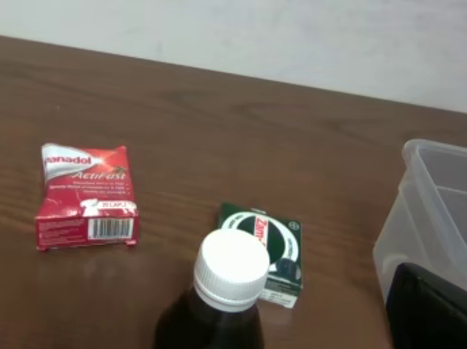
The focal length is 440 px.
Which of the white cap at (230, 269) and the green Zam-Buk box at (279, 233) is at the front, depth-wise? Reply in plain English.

Comparing how far the white cap at (230, 269) and the green Zam-Buk box at (279, 233) are from the camera, the nearer is the white cap.

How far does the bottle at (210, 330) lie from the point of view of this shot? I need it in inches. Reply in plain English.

The bottle at (210, 330) sits 7.3 inches from the camera.

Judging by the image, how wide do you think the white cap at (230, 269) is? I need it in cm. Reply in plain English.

In reality, the white cap at (230, 269) is 2.8 centimeters wide.

